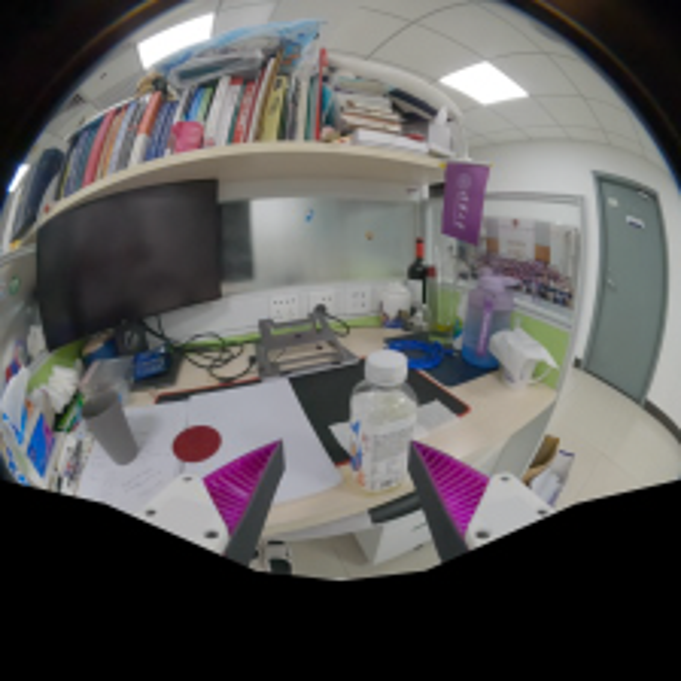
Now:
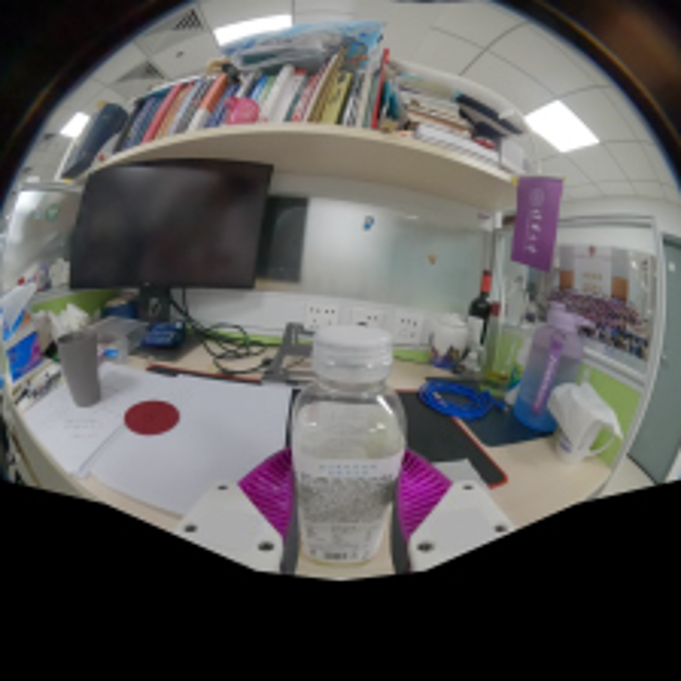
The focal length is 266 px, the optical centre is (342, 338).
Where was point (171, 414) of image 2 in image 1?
[212, 434]
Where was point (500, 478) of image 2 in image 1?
[464, 409]
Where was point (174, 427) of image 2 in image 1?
[221, 443]
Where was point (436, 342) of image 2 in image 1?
[385, 308]
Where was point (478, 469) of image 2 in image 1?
[447, 405]
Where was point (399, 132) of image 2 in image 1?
[339, 138]
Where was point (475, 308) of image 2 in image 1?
[413, 272]
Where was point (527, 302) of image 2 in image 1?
[460, 264]
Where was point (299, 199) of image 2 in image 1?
[243, 204]
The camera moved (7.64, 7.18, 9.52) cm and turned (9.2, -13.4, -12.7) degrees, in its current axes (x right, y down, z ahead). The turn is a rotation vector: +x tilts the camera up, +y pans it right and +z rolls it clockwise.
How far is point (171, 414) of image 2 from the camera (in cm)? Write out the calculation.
Same point in image 1: (212, 434)
Lens distortion: too large to triangulate
Depth by eye ≈ 29.7 cm
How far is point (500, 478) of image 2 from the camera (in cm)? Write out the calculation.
Same point in image 1: (464, 409)
Lens distortion: too large to triangulate
Depth by eye ≈ 25.1 cm
